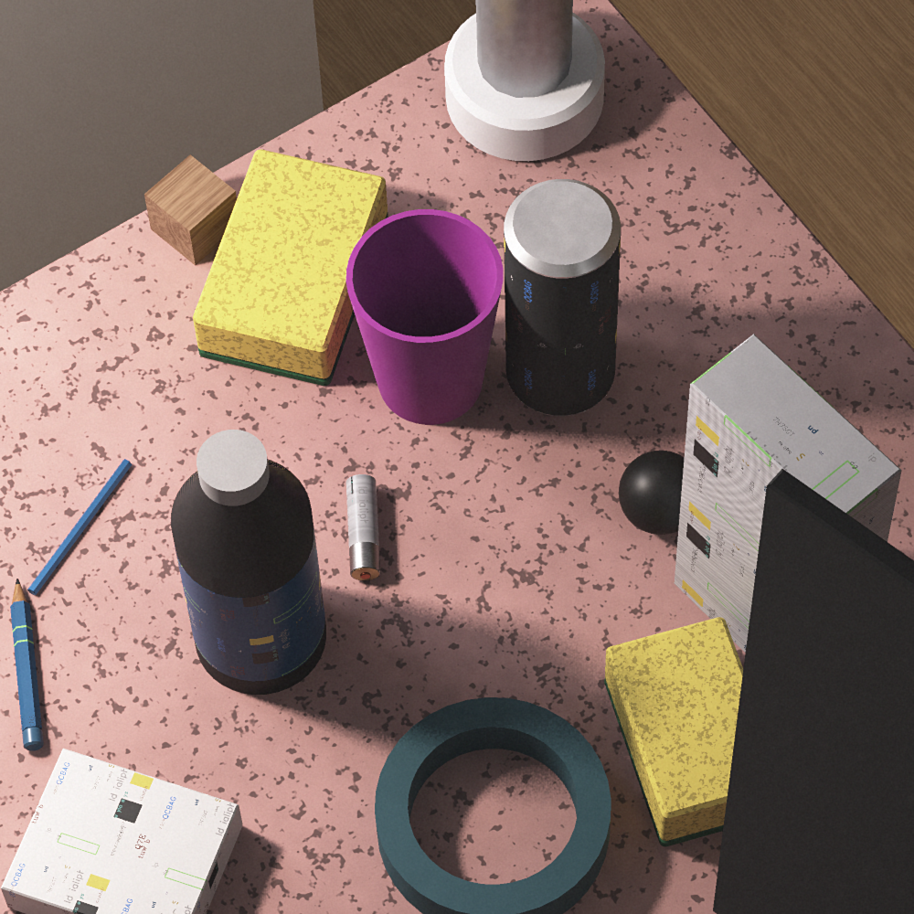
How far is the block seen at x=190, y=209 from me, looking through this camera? 1.63 m.
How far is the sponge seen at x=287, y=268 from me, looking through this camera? 1.61 m.
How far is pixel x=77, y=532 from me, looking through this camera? 1.58 m.
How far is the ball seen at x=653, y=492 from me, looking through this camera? 1.54 m.
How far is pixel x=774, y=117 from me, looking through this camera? 2.69 m.
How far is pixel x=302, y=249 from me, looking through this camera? 1.61 m.
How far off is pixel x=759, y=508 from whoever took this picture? 1.42 m.
